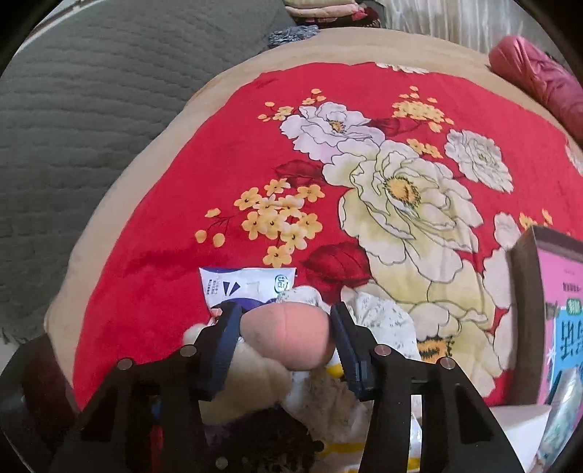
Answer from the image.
- Estimate the real-world distance between the spot at pixel (141, 161) and the spot at pixel (155, 261). No need to be exact. Don't use digits.
- three hundred sixteen millimetres
- Can you tell if the spot at pixel (467, 207) is closer to the camera than the spot at pixel (370, 101)? (yes/no)
- yes
- Camera-to-spot at pixel (141, 161) range? No need to be exact. Don't use digits.
- three hundred eighty-six millimetres
